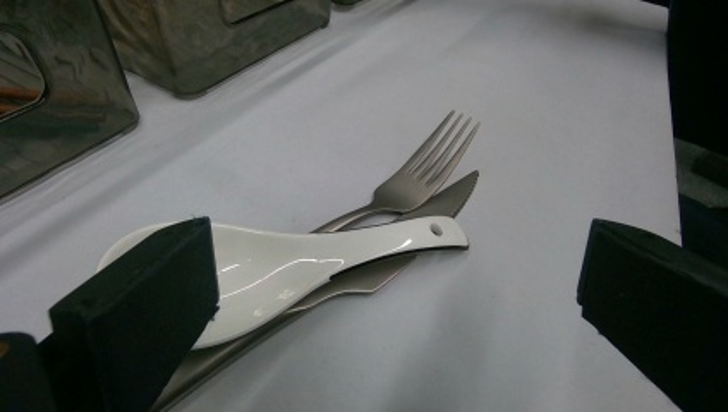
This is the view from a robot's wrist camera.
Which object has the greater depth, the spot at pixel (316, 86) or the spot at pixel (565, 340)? the spot at pixel (316, 86)
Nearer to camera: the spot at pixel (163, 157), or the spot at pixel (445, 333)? the spot at pixel (445, 333)
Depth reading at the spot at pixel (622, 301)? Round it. 7 centimetres
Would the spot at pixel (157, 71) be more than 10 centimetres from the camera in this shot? yes
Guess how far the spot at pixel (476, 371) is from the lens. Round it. 13 centimetres
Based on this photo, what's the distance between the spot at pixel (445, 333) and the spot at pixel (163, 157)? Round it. 15 centimetres
